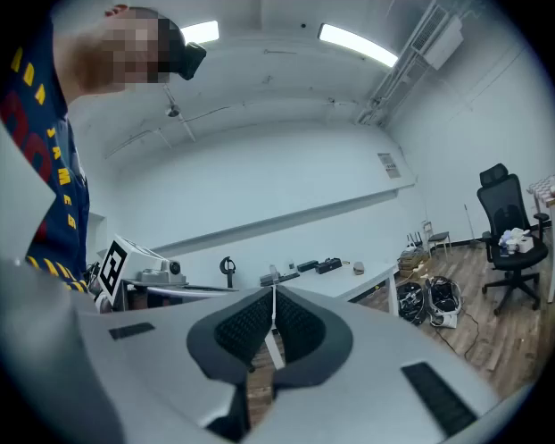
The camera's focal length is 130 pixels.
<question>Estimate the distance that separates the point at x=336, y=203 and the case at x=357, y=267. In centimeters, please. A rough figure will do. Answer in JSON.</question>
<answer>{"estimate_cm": 109}</answer>
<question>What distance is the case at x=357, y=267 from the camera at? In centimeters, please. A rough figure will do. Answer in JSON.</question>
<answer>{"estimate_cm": 87}</answer>
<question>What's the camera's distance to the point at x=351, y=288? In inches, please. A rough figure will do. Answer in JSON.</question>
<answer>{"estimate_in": 28}</answer>
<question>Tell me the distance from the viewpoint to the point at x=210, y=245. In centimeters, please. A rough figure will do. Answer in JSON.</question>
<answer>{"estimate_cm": 164}</answer>
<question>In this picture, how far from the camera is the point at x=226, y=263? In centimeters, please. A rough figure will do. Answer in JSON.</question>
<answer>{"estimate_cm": 137}</answer>
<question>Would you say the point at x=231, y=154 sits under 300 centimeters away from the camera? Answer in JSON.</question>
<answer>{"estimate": true}</answer>
